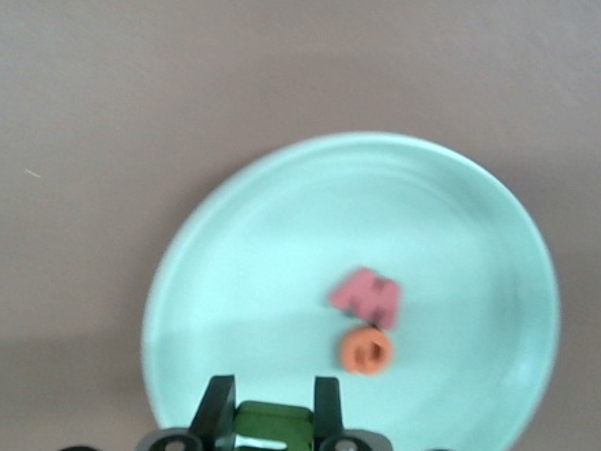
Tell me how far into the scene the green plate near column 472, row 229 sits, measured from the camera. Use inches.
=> The green plate near column 472, row 229 sits about 10.2 in away.
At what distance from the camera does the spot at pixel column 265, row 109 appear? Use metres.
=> Somewhere near 0.246 m.
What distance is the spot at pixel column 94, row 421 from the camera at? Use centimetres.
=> Its depth is about 26.4 cm.
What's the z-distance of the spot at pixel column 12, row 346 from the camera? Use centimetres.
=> Depth: 25.1 cm.
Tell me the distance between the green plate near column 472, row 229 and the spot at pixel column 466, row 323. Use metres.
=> 0.051 m
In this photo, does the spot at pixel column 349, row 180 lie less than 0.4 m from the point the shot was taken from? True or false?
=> true
